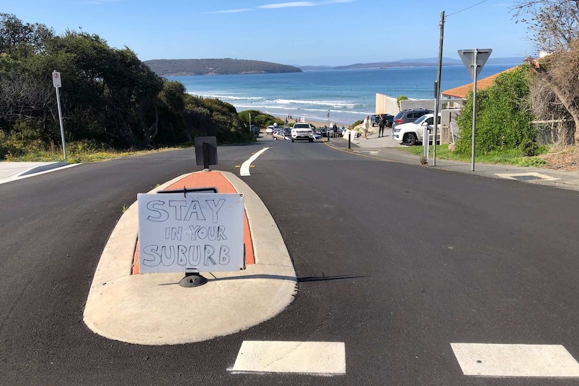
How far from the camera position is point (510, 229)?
7.18m

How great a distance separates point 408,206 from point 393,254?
113 inches

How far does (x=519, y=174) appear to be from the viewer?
42.6 feet

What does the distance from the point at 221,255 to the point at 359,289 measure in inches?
56.2

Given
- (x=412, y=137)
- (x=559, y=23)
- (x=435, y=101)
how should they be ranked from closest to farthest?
(x=559, y=23), (x=435, y=101), (x=412, y=137)

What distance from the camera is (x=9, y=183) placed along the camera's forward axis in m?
11.4

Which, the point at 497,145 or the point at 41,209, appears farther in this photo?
the point at 497,145

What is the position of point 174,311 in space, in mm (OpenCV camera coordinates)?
(-1034, 1061, 4430)

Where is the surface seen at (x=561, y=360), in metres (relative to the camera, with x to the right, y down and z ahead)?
(2.03, 1.25, 3.68)

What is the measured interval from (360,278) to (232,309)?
5.02 feet

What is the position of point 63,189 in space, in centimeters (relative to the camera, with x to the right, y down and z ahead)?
(-473, -7, 1033)

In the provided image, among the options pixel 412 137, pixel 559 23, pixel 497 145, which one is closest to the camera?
pixel 559 23

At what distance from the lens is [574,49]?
45.3ft

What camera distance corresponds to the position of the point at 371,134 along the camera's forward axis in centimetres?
4297

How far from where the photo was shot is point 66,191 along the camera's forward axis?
10.1 meters

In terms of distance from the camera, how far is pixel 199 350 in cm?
386

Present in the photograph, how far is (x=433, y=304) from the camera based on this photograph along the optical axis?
4641mm

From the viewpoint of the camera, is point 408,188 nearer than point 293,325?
No

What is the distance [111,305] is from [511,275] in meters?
4.14

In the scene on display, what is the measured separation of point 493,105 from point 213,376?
53.0 ft

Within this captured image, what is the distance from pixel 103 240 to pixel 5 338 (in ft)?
8.43

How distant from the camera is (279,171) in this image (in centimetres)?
1357
